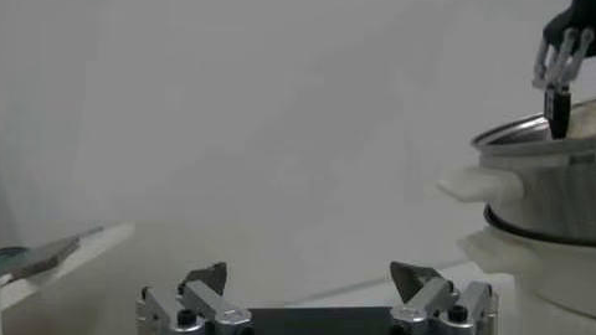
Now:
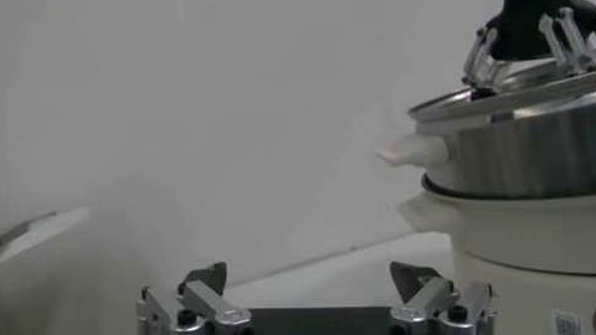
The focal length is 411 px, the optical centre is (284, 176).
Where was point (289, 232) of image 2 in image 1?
[332, 257]
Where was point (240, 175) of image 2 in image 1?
[284, 197]
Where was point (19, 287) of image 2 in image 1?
[64, 298]
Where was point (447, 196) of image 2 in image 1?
[517, 235]
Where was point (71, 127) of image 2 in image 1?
[121, 144]
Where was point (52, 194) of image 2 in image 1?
[100, 208]
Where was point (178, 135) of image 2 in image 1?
[224, 155]
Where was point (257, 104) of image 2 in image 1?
[304, 126]
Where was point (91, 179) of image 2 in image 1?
[137, 195]
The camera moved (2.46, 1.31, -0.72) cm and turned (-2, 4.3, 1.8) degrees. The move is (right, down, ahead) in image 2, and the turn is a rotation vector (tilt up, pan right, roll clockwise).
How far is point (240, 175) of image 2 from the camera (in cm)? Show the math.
Same point in image 1: (284, 197)
Lens distortion: small
With the camera's turn undone = (284, 197) rotated by (2, -4.3, -1.8) degrees = (254, 183)
Parallax in x = 254 - 240 = 14 px
Pixels from centre = 254 - 284 = -30 px
Depth = (focal length * move right - pixels from centre * move ahead) / parallax = (411 * 2.46 - (-30) * (-0.72)) / 14 = (1011.06 - 21.6) / 14 = 989.46 / 14 = 70.7 cm
